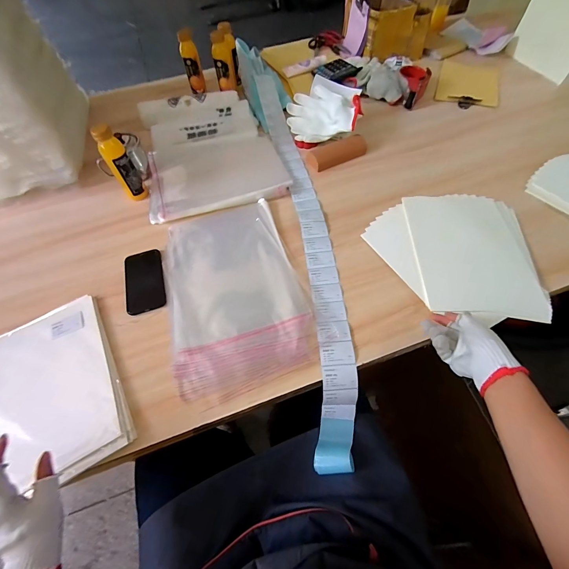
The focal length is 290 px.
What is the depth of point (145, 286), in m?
0.61
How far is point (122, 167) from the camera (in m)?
0.65
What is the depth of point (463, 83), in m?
0.92
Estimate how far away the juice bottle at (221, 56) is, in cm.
89.7
